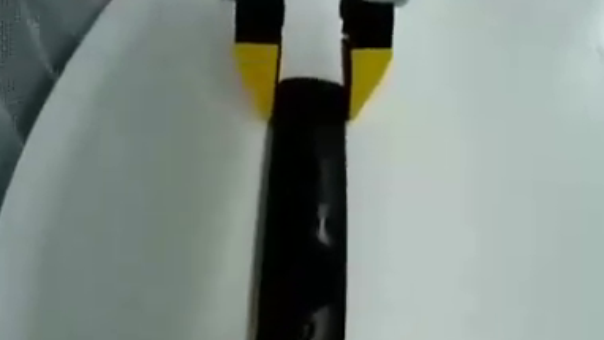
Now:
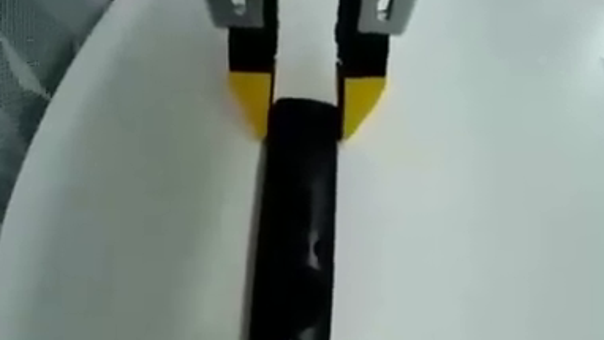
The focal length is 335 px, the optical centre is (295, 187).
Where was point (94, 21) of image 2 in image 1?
[94, 16]
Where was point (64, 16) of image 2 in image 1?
[63, 13]
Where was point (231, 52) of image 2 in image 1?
[238, 25]
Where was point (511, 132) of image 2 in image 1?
[517, 118]
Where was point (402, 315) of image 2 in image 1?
[419, 302]
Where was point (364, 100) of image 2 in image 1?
[371, 73]
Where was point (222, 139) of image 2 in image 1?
[226, 127]
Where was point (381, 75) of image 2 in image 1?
[387, 46]
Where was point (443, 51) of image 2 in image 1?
[445, 41]
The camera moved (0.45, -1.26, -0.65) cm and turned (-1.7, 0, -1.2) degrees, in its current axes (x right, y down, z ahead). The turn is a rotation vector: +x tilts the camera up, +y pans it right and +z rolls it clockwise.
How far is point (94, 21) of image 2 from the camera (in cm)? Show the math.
Match in image 1: (94, 16)
Lens distortion: too large to triangulate
Depth by eye ≈ 22.7 cm
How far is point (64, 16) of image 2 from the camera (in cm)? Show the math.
Match in image 1: (63, 13)
Lens distortion: too large to triangulate
Depth by eye ≈ 20.2 cm
